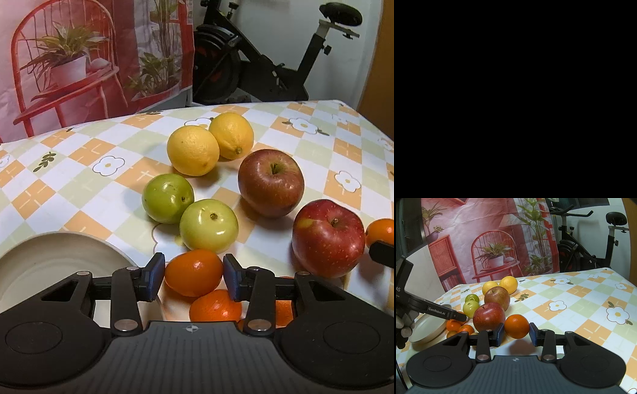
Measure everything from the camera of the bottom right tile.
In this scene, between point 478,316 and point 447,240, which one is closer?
point 478,316

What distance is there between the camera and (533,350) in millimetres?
160

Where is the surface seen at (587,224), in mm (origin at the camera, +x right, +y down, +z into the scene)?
(871, -882, 929)

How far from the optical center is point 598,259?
773mm

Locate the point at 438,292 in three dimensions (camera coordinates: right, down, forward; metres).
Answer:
(-0.895, -0.050, 1.072)

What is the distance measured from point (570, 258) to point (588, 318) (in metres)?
1.165

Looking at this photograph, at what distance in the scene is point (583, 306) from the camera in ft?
0.702

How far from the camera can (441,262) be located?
75.1 centimetres

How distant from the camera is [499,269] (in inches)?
39.13

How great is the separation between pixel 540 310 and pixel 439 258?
0.907 meters

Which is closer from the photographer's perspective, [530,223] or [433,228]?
[433,228]

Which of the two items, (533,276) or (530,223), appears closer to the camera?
(533,276)

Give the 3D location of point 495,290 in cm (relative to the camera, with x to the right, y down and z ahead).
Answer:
(-4.7, -1.5, 26.1)

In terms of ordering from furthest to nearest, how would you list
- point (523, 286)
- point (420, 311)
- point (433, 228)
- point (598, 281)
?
point (433, 228) → point (523, 286) → point (598, 281) → point (420, 311)

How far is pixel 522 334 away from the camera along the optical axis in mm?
131

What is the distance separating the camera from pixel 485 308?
0.637 feet

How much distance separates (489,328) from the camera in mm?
180

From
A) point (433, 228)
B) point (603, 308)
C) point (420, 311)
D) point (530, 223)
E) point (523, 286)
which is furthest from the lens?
point (530, 223)

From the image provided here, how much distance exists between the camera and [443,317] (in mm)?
170

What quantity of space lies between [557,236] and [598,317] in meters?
1.322

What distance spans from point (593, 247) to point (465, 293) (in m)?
1.418

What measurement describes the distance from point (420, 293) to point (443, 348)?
1.414 meters

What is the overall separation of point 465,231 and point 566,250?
1.076 meters
